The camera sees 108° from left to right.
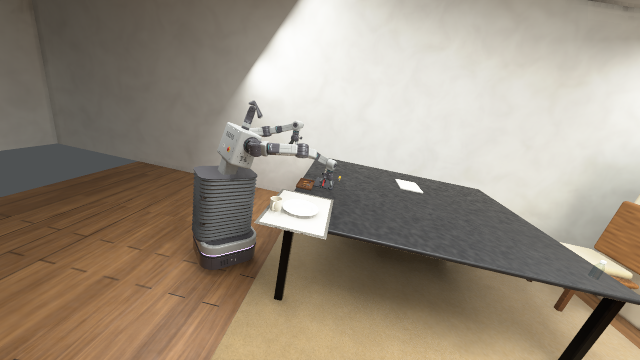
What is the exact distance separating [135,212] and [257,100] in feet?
6.685

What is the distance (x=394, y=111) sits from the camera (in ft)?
10.452

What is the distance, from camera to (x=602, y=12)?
2.605 m

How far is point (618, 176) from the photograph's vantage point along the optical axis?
3.076m

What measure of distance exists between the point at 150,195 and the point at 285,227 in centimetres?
246.3

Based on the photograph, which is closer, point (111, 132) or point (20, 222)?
point (20, 222)

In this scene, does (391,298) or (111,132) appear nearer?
(391,298)

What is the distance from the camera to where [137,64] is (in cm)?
343.9

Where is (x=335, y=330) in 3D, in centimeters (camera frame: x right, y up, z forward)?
(10.8, -105.3, 164.0)

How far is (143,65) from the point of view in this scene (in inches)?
135.14

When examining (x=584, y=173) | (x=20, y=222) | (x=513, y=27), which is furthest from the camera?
(x=584, y=173)

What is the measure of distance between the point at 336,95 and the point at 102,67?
11.632 ft

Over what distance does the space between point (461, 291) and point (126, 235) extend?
3225 millimetres

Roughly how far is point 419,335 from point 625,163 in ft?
12.186

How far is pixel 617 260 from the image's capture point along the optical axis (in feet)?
7.326

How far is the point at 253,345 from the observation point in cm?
144.5

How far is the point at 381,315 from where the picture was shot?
72.10 inches

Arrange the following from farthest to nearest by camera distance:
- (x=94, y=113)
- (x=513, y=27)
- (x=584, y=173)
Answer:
(x=94, y=113)
(x=584, y=173)
(x=513, y=27)

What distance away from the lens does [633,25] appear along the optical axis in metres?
2.604

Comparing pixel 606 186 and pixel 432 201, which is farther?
pixel 606 186

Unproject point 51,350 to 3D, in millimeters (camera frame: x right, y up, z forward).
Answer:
(-1433, -910, 1251)

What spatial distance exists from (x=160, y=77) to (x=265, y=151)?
9.611 ft

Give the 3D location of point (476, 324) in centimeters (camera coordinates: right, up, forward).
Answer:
(128.1, -118.2, 191.8)
